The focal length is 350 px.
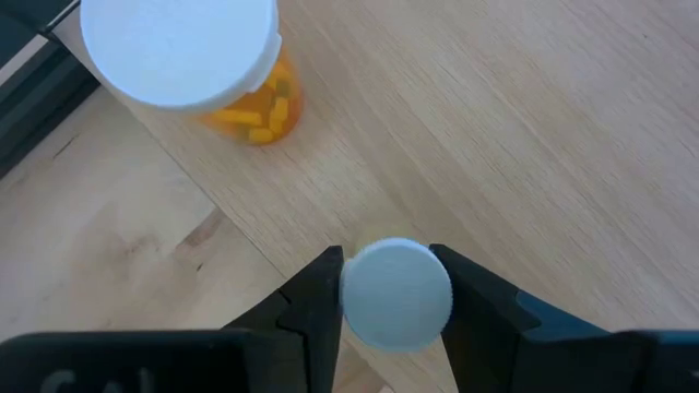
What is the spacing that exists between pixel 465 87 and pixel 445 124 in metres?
0.02

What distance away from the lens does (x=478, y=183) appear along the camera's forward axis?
5.39 inches

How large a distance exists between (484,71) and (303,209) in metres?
0.09

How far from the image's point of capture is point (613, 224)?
0.444ft

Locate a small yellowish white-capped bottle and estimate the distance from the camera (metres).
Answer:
[395,295], 0.082 metres

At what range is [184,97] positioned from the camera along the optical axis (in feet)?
0.26

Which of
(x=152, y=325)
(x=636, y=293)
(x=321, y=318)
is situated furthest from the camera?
(x=152, y=325)

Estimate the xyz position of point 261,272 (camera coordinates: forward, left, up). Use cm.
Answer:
(18.6, 4.8, -3.8)

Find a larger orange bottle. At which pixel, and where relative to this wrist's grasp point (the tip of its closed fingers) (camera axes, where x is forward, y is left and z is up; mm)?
[235,76], offset (-31, 36, 47)

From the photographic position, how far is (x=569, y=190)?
13.6 centimetres

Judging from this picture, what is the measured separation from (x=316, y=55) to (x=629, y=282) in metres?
0.15

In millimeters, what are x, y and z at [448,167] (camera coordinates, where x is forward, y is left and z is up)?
(137, -37, 13)

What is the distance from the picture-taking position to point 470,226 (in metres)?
0.14

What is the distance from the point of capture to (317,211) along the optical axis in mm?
139

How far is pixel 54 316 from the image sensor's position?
189mm

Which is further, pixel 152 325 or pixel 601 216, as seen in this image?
pixel 152 325

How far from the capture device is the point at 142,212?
18.9 cm

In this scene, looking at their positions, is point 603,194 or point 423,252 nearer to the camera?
point 423,252

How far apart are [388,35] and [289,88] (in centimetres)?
4.6
